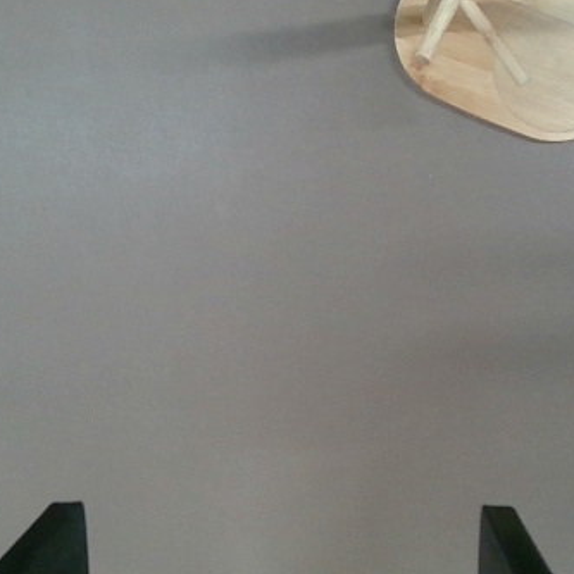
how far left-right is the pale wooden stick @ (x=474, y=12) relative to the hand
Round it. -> 12 cm to the right
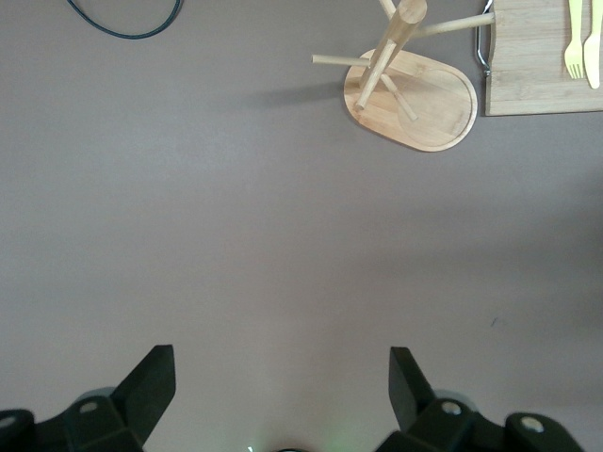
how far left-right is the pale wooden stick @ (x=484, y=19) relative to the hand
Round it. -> 18 cm to the right
